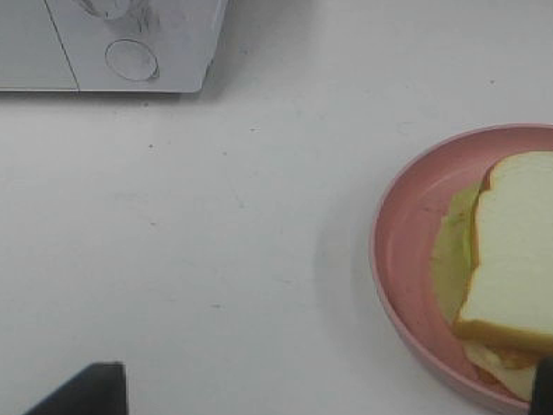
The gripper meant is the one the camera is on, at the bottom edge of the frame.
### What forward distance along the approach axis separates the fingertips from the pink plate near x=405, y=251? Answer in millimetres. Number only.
295

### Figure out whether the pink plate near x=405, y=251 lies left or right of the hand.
right

